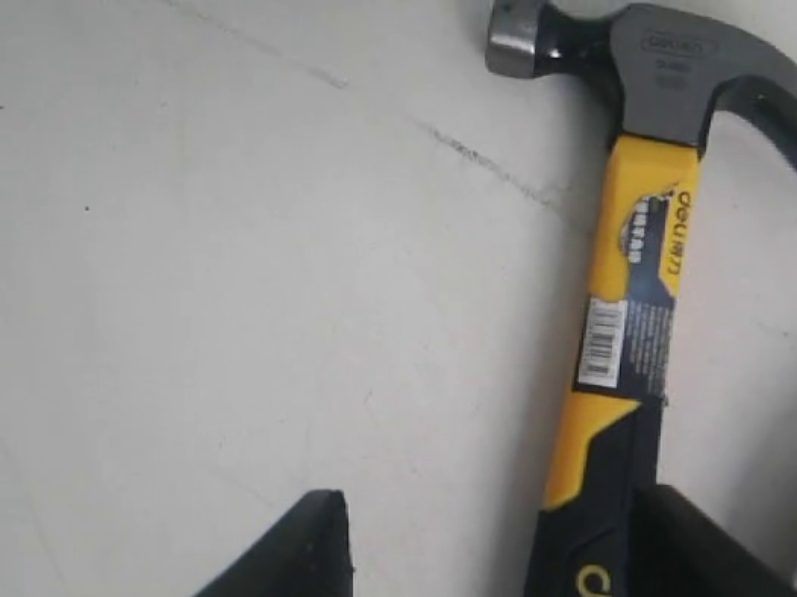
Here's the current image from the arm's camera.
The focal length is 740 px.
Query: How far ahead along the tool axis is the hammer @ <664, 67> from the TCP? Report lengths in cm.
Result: 11.3cm or so.
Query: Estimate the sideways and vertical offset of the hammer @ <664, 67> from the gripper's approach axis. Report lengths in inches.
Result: The gripper should go 1.9in to the right and 2.8in up.
